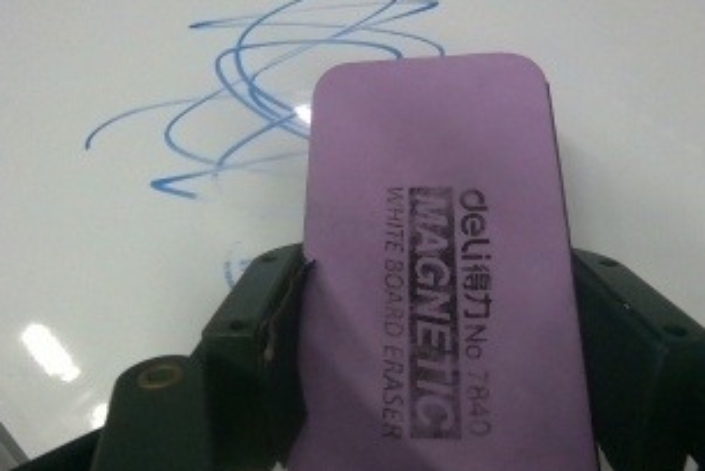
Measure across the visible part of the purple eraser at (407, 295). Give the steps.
Real span: about 4.4 cm
Edge pixels: (304, 295), (573, 295)
Apparent span = 573 - 304 = 269 px
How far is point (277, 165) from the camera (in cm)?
13.6
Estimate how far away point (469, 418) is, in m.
0.08
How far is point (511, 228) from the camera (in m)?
0.08
